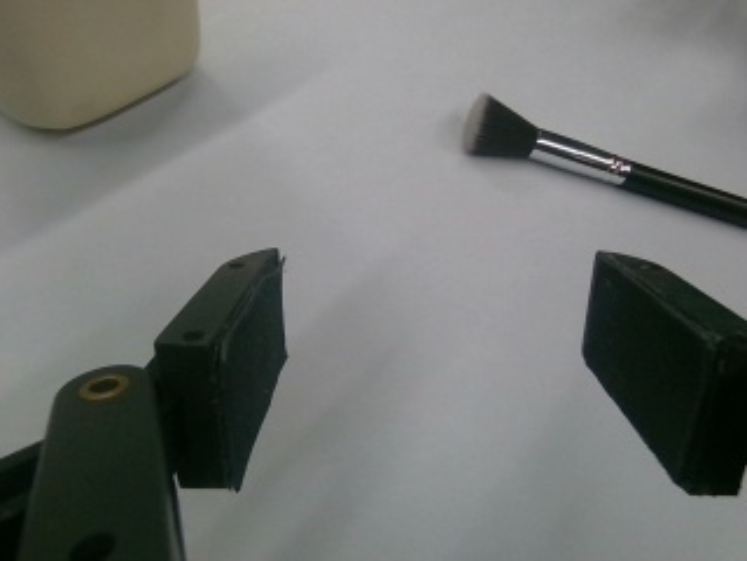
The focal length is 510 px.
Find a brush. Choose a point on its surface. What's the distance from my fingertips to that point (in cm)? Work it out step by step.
Where the fingertips would meet: at (430, 289), depth ≈ 11.2 cm
Brush: at (503, 134), depth ≈ 22.3 cm
Ahead = object depth - fingertip depth = 22.3 - 11.2 = 11.1 cm
Right of the fingertips ≈ 4.2 cm
Down from the fingertips ≈ -6.6 cm
Total distance = sqrt(ahead^2 + right^2 + down^2) = sqrt(11.1^2 + 4.2^2 + (-6.6)^2) = 13.6 cm
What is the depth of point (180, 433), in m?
0.074
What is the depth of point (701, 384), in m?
0.073
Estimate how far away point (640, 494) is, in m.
0.166
